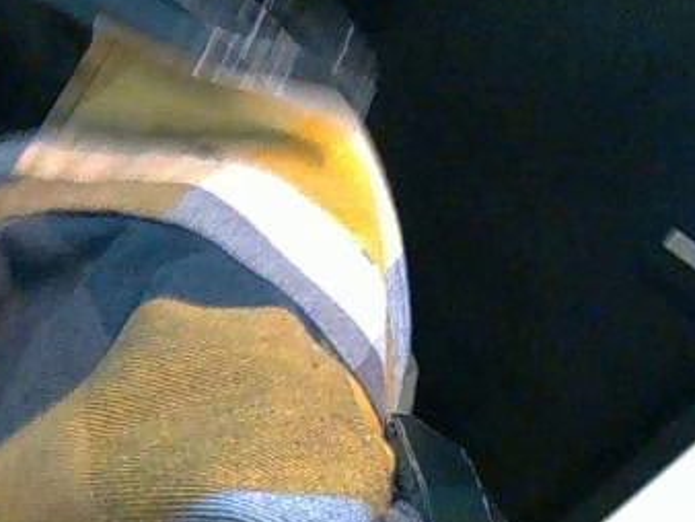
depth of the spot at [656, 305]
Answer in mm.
988mm
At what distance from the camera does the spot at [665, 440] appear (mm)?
902mm
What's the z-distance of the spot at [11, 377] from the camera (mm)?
97mm
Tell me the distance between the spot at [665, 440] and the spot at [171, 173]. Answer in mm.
891mm
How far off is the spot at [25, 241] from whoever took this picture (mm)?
114mm
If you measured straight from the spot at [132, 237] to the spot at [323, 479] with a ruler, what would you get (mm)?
49mm
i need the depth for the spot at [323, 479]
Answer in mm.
72mm
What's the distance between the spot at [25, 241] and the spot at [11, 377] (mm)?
25mm
